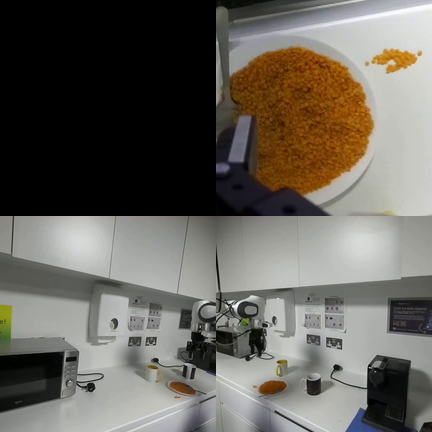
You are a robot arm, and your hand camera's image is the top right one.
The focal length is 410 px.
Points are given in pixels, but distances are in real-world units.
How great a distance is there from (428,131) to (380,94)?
66 millimetres

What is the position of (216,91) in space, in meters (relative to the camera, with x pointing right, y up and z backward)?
(-0.108, 0.017, -0.400)

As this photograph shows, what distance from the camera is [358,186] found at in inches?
17.56

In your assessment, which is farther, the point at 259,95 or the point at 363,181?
the point at 363,181

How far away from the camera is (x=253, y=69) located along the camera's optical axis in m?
0.389

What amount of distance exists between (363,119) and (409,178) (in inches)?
3.63

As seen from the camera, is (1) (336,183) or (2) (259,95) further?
(1) (336,183)

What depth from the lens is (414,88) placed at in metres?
0.419

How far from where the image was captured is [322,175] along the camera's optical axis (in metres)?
0.425

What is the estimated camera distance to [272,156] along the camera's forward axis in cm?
41.6

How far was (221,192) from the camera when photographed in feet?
0.339

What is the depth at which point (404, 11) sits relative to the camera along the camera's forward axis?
39.6 centimetres

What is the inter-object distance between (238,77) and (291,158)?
0.099 m

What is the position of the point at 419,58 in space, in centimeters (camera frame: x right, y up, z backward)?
(9.4, 4.9, -41.0)

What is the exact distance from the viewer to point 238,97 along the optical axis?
39.5 cm

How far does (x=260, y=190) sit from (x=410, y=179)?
367mm

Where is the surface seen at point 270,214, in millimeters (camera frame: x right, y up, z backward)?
(-12, -23, -90)

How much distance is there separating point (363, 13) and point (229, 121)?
0.172 m

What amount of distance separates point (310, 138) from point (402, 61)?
119mm

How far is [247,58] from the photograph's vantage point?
1.294ft
